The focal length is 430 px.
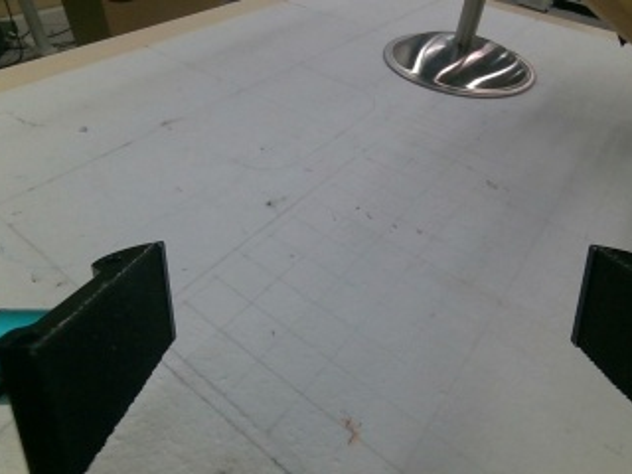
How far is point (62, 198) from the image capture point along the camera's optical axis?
0.253 meters

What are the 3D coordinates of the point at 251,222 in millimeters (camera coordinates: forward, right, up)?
(247, -36, 8)

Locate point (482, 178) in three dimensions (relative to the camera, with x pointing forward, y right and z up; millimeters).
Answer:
(290, 115, 40)

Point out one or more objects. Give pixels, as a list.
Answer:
- handle (627, 16)

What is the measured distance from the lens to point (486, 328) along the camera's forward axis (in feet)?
0.658

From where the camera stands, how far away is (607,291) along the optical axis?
0.083m

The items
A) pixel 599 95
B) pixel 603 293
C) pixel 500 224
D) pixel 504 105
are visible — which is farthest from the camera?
pixel 599 95

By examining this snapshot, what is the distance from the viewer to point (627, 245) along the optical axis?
24.9 cm

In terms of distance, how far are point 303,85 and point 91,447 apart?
34.8 cm

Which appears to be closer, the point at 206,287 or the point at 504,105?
the point at 206,287

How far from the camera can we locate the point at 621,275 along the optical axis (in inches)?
3.12

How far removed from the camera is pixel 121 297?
7.6cm

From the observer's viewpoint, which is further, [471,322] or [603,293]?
[471,322]

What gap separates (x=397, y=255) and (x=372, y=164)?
0.282 feet

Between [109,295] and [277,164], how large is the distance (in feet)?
0.733

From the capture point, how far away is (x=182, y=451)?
0.512ft

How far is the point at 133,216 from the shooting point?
245 millimetres

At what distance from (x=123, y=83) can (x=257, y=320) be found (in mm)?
265
